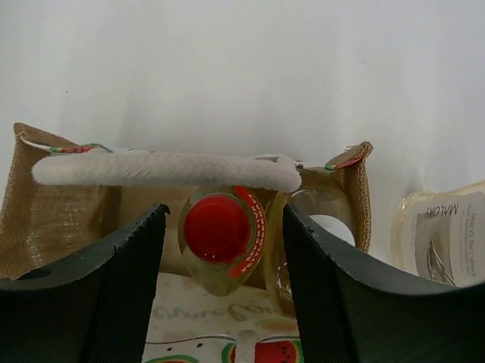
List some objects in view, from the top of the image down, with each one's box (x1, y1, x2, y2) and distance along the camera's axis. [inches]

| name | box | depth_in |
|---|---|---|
| clear plastic container | [263, 168, 355, 318] | 7.6 |
| bottle with red cap | [178, 187, 274, 296] | 5.6 |

